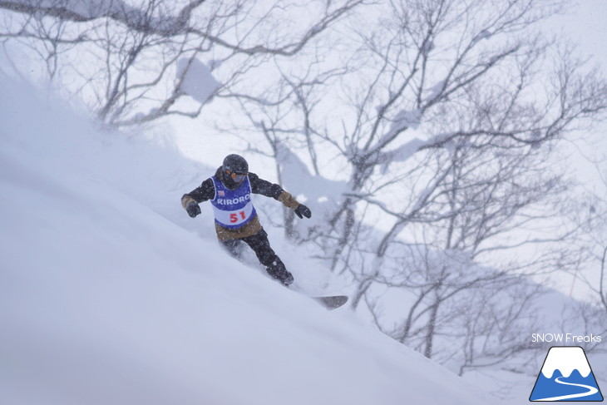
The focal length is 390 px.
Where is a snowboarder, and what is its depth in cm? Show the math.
Pixel: (243, 211)
Opposite edges: (214, 175), (291, 281)
Size in the image = √((291 − 214)² + (281 − 175)²) = 131 px
Real size ≈ 139.9 cm
Depth = focal length × real size / size in the image = 390 × 139.9 / 131 = 416.5 cm
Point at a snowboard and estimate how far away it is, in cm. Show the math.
Pixel: (331, 301)
Opposite edges: (312, 298), (347, 301)
Size in the image = √((347 − 312)² + (301 − 298)²) = 35 px
Real size ≈ 40.0 cm
Depth = focal length × real size / size in the image = 390 × 40.0 / 35 = 445.7 cm
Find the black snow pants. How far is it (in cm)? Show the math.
Pixel: (261, 254)
Opposite edges: (220, 240), (292, 276)
Size in the image = √((292 − 220)² + (276 − 240)²) = 80 px
Real size ≈ 89.6 cm
Depth = focal length × real size / size in the image = 390 × 89.6 / 80 = 436.8 cm
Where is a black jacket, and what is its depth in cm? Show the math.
Pixel: (253, 179)
Opposite edges: (184, 195), (280, 186)
Size in the image = √((280 − 184)² + (195 − 186)²) = 96 px
Real size ≈ 103.1 cm
Depth = focal length × real size / size in the image = 390 × 103.1 / 96 = 418.8 cm
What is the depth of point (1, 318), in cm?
155.4
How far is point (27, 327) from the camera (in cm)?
156.5
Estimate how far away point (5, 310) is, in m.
1.581
